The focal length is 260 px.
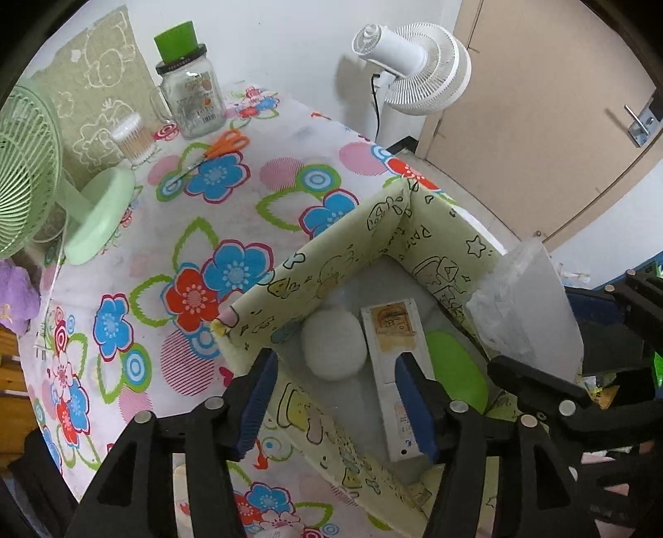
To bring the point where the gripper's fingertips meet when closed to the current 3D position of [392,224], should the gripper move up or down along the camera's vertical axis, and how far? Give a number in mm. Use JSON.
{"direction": "up", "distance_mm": 80}

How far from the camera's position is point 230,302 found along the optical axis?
0.22 metres

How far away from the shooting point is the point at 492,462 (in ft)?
0.39

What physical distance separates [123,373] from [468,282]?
0.33m

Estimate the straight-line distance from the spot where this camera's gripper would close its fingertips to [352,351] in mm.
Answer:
53

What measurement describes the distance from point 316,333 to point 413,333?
71 mm

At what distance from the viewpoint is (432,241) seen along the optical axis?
6.28 inches

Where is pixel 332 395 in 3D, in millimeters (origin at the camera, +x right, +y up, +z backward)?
(-1, -84, -187)

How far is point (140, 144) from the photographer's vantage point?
259mm

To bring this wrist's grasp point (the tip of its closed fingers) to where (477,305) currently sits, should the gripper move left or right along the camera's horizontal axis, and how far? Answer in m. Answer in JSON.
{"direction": "right", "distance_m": 0.063}

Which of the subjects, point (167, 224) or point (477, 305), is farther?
point (167, 224)

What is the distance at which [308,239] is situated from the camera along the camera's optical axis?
9.43 inches

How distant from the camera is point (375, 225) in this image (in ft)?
0.51

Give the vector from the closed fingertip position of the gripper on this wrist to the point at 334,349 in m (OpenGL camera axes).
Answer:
(0.001, -0.009, -0.050)

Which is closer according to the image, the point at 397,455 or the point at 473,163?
the point at 397,455

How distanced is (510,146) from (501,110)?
17.0 cm

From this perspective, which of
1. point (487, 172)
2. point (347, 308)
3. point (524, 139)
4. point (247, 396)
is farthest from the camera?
point (487, 172)

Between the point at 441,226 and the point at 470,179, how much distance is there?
1247 mm

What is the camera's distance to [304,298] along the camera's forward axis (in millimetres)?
157

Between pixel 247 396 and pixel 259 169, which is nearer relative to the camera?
pixel 247 396

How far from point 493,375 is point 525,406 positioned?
0.03 metres

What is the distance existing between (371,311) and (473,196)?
1.31 metres

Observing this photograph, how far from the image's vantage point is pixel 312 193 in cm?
25.7

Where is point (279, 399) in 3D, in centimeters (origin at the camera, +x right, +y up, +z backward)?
(-2.7, -5.4, -11.4)

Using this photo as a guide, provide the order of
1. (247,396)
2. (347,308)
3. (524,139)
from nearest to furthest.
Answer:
(247,396) → (347,308) → (524,139)

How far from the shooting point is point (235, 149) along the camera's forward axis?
0.922 ft

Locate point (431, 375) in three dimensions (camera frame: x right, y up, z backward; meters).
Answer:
(0.070, -0.062, -0.166)
